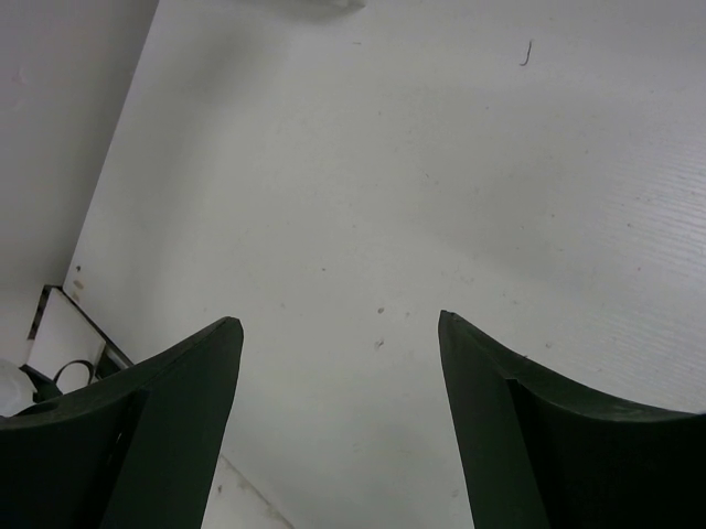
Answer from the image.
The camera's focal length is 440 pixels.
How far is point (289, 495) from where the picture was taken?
384 millimeters
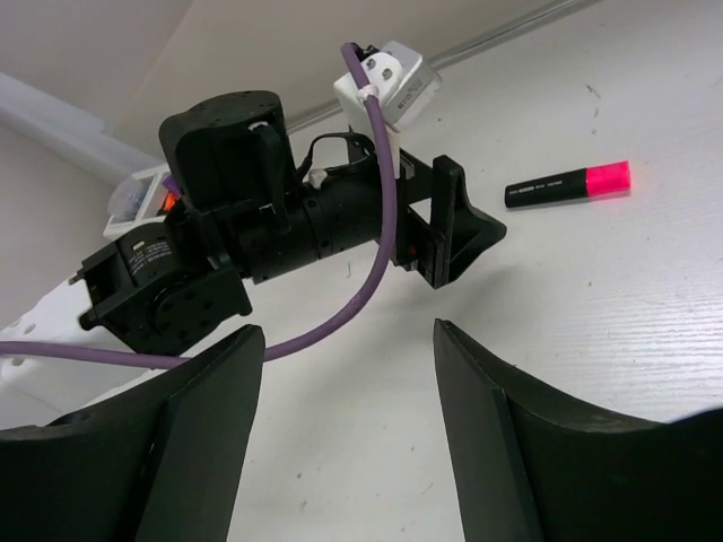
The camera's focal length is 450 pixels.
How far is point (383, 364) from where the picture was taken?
441 millimeters
